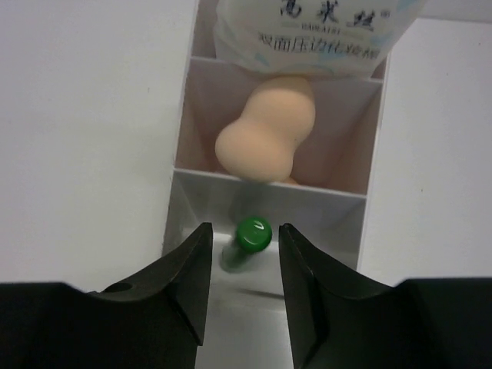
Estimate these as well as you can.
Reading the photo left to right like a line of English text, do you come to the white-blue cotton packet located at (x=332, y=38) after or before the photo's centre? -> after
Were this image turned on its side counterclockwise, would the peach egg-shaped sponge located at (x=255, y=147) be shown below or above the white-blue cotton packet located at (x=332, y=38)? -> below
